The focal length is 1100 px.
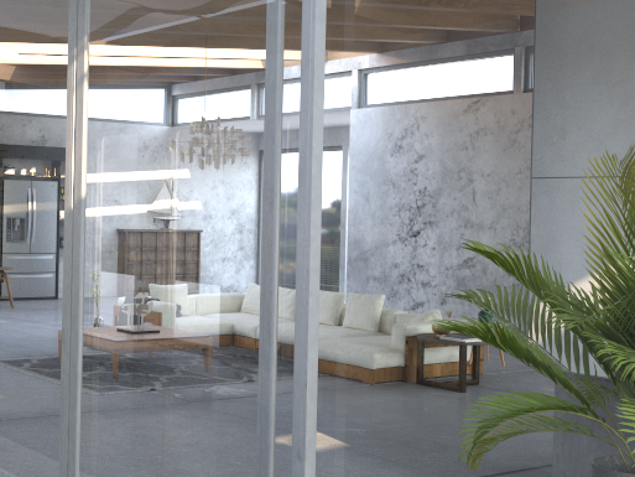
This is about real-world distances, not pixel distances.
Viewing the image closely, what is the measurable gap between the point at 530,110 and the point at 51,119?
300 centimetres

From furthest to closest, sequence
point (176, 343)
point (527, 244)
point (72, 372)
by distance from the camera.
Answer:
point (72, 372)
point (176, 343)
point (527, 244)

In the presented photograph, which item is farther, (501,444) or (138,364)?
(138,364)

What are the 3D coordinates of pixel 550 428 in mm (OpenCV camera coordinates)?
(659, 539, 3215)

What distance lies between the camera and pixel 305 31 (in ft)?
12.9

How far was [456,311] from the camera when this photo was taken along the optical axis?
3491 millimetres

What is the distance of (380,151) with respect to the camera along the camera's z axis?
12.3 ft

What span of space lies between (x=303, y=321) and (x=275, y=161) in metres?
0.61

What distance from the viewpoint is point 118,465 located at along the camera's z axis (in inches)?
195

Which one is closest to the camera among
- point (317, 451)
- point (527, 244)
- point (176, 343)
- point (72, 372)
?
point (527, 244)

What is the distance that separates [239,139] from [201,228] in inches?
17.1

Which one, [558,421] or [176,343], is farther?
[176,343]

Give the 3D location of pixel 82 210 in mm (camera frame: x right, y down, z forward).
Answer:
(-1137, -137, 5235)

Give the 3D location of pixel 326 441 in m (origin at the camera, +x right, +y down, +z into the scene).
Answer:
(0.03, 0.73, 3.97)

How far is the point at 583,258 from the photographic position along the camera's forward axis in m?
3.13

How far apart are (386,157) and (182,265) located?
1.20 metres

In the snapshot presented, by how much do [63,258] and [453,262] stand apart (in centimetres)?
252

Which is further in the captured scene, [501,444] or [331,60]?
[331,60]

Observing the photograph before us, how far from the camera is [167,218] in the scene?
183 inches

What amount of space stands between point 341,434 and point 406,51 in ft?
4.42

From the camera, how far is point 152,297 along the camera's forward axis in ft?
15.5

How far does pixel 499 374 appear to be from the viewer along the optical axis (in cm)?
336

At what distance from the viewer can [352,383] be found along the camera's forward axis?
386cm
